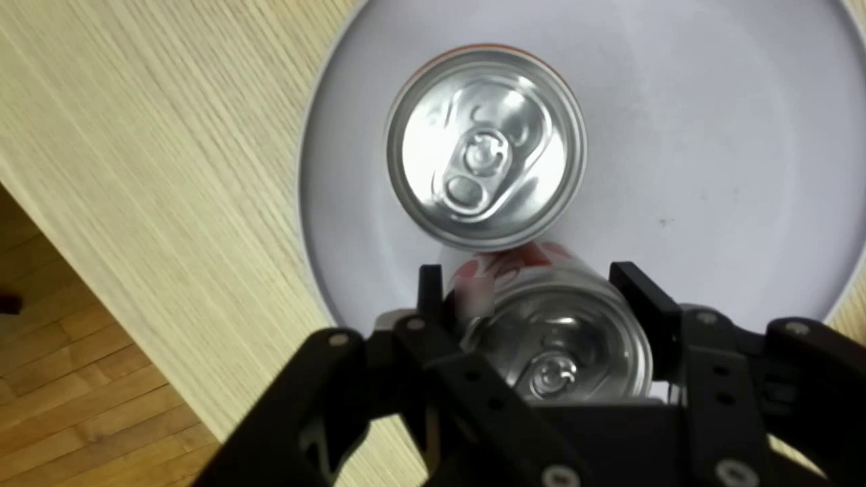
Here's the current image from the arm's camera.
i need the depth for the silver can seen at x=485, y=151
Give it in centimetres.
13.2 centimetres.
I'm curious how wide the silver can seen at x=485, y=151 is. Give it in centimetres.
5.3 centimetres.
How far off is the silver can seen at x=485, y=151 from the plate seen at x=717, y=83, in centimetres?
15.0 centimetres.
